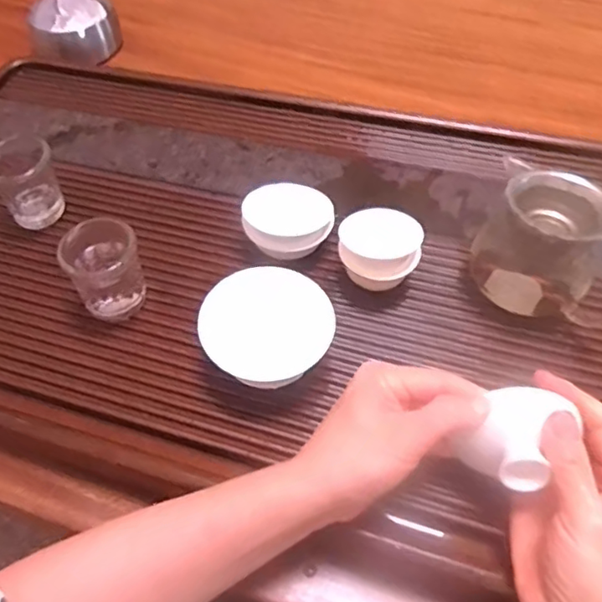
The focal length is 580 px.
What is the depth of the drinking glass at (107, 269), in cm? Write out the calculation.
Edge pixels: (102, 217), (102, 320)
Actual size ≈ 7.9 cm
Size in pixels = 320 - 217 = 103 px
Distance from the camera = focal length × actual size / size in pixels = 580 × 7.9 / 103 = 44.5 cm
